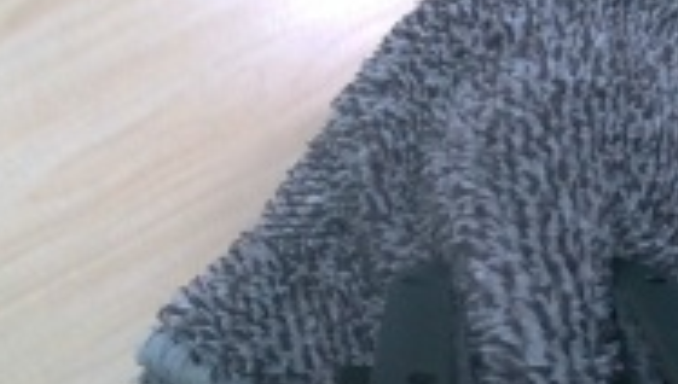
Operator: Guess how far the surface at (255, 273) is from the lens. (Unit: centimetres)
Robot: The camera is 11.0 centimetres from the surface at (255, 273).
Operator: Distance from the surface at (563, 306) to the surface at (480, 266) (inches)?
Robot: They're about 0.4 inches apart.
